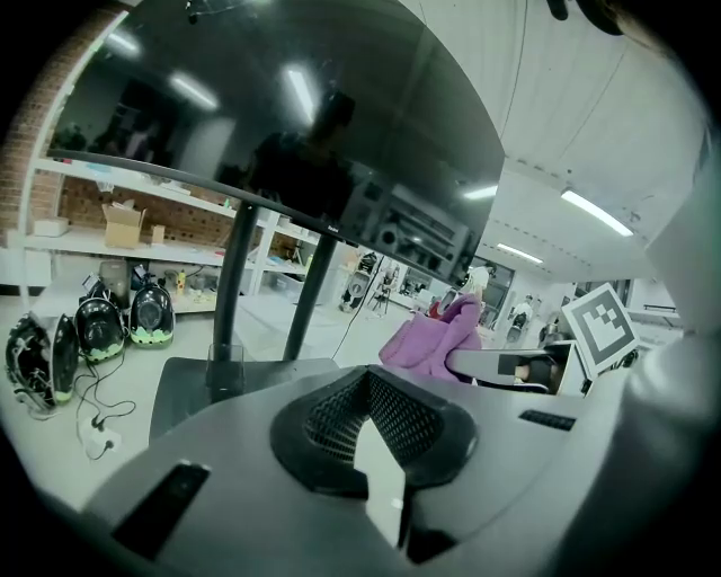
Q: Tell me the distance from the camera to the poles at (230, 283). Reply in plain English.
A: The poles at (230, 283) have a depth from the camera of 351 millimetres.
Q: Tell me the distance from the camera to the cloth at (434, 339). Reply in plain English.
A: The cloth at (434, 339) has a depth from the camera of 182 millimetres.
Q: Tell me the distance from the camera to the spot at (290, 399). Reply in plain English.
A: The spot at (290, 399) has a depth from the camera of 67 millimetres.
Q: Tell me the distance from the camera to the spot at (516, 265). Reply in plain English.
A: The spot at (516, 265) has a depth from the camera of 4339 millimetres.
Q: Tell me the distance from the camera to the spot at (304, 249). Reply in plain English.
A: The spot at (304, 249) has a depth from the camera of 2723 millimetres.
Q: Tell me the distance from the camera to the spot at (278, 317). Reply in plain English.
A: The spot at (278, 317) has a depth from the camera of 1590 millimetres.
